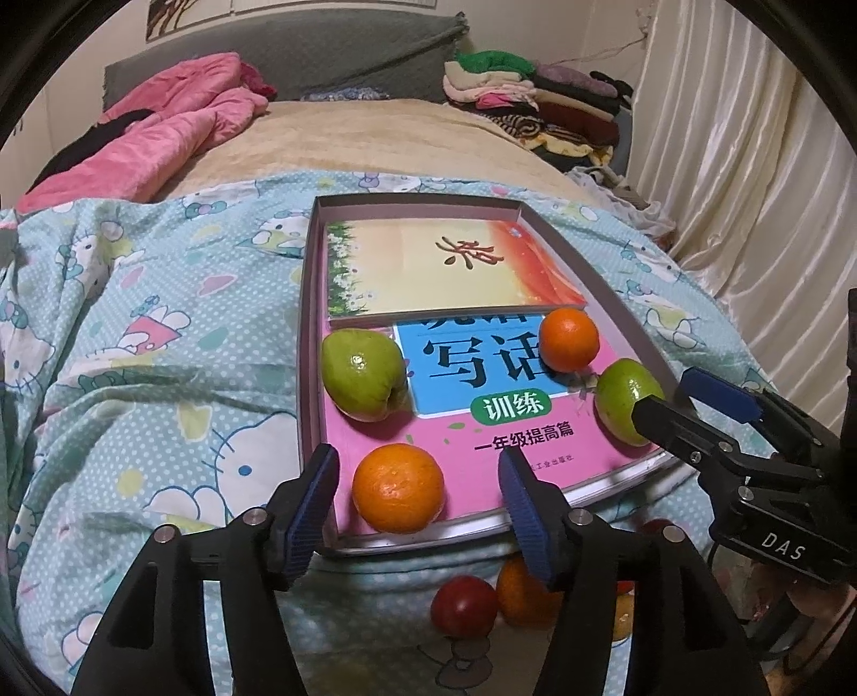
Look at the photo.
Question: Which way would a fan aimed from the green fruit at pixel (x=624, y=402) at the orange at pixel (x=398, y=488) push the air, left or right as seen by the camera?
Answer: left

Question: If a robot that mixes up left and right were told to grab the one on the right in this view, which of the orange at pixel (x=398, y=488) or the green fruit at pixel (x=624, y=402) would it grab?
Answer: the orange

